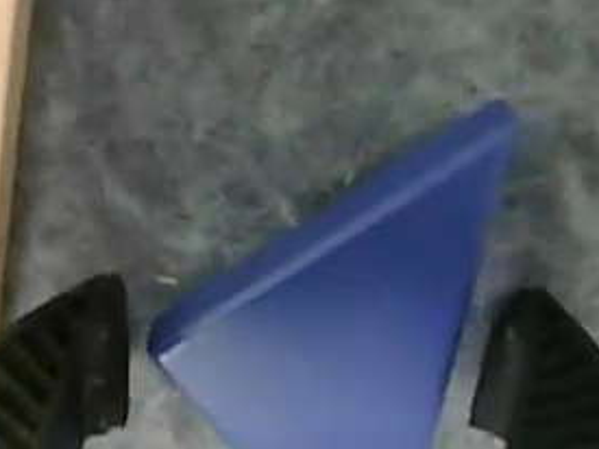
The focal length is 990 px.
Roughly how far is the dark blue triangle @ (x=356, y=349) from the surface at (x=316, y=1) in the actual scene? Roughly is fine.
46 mm
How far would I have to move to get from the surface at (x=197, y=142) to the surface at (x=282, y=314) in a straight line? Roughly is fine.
25 mm
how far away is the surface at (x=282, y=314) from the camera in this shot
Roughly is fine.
130 mm
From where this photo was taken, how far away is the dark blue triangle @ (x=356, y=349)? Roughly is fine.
132 mm
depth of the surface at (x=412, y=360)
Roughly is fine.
133 mm
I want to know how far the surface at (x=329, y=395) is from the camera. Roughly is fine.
135 mm
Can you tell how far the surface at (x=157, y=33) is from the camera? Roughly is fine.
119 mm
